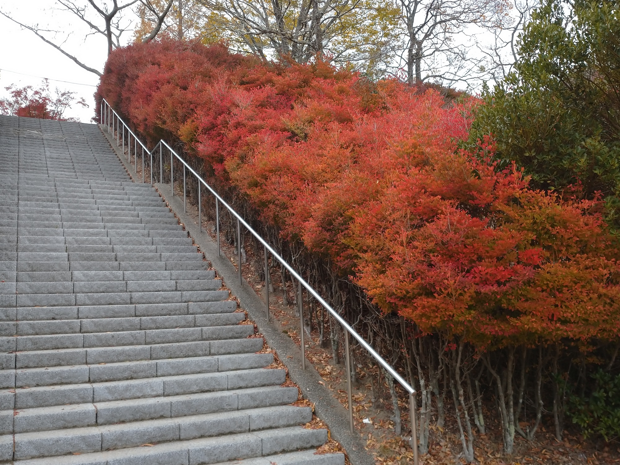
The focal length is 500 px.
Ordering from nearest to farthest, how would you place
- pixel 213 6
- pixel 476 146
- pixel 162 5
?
pixel 476 146, pixel 213 6, pixel 162 5

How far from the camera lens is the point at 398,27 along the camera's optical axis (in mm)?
15188

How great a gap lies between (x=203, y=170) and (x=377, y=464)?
6.75 meters

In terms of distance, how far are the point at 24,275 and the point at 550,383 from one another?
5627 mm

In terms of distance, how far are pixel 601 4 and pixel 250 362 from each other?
4388 mm

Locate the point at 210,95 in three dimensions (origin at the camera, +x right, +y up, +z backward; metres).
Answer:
(-1.85, 2.54, -9.27)

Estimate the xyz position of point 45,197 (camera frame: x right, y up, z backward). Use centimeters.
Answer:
(-437, 58, -827)

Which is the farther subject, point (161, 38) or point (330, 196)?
point (161, 38)

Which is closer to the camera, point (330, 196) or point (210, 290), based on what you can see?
point (330, 196)

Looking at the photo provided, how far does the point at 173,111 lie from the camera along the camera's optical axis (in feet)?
32.7

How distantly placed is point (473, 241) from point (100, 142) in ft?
46.3

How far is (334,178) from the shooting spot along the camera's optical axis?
5.23 m

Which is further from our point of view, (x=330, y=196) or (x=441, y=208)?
(x=330, y=196)

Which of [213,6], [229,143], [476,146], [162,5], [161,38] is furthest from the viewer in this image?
[162,5]

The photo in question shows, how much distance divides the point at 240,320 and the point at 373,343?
5.66 feet

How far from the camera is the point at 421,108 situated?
548 cm

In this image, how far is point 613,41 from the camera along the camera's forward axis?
12.2 ft

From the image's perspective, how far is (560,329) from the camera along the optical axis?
3.35m

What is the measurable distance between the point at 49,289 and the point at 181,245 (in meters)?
2.19

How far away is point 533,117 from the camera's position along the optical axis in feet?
13.0

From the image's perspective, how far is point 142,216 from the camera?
841 cm

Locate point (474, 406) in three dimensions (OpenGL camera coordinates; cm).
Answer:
(133, -141, -404)

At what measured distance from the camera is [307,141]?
6973mm
